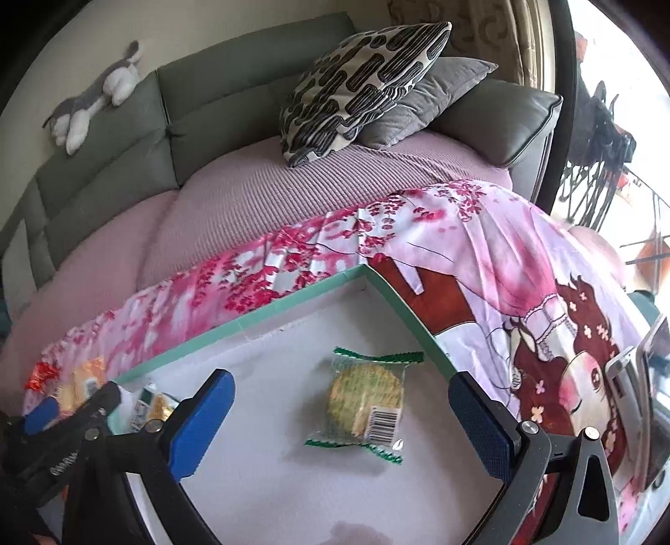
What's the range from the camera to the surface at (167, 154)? The surface at (167, 154) sits about 646 mm away.
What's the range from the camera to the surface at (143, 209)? The surface at (143, 209) sits about 595 mm away.
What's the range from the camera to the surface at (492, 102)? The surface at (492, 102) sits about 358 mm away.
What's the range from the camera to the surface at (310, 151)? The surface at (310, 151) sits about 414 mm away.
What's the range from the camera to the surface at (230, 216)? The surface at (230, 216) sits about 376 mm away.
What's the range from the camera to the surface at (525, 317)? The surface at (525, 317) sits about 186 mm away.
